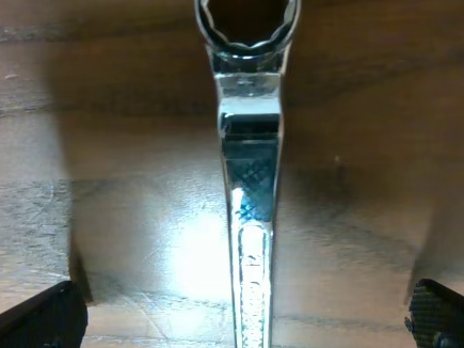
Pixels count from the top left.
> Give the straight-line distance between the shiny metal wrench seen at (250, 173) and the tool tip. Roughly is fine.
4 cm
